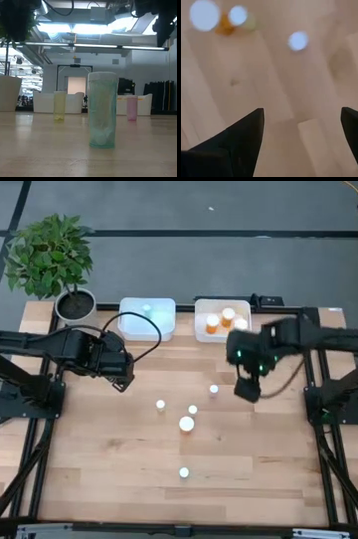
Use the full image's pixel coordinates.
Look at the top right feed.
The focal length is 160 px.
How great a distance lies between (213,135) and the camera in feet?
1.15

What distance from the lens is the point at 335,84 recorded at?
0.929 ft

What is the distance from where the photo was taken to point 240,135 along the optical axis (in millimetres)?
70

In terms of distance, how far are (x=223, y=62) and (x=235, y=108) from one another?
0.09 meters

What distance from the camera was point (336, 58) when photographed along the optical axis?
0.906ft

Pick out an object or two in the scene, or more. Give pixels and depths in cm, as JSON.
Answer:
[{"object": "purplish bottle", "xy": [298, 40], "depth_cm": 22.7}]

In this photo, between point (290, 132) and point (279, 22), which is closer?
point (279, 22)

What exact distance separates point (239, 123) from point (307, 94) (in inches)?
9.11

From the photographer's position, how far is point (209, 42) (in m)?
0.32

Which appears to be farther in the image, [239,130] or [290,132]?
[290,132]

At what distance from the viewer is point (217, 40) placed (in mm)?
316

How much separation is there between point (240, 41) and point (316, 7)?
0.499ft

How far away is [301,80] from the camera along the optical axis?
295mm

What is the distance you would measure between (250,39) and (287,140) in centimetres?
21.0

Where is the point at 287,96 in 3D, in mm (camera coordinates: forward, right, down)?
(305, 36, 16)

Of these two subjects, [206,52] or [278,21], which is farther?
[206,52]

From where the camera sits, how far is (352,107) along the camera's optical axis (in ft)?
0.93

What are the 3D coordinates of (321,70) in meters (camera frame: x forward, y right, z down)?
(0.285, 0.096, -0.033)
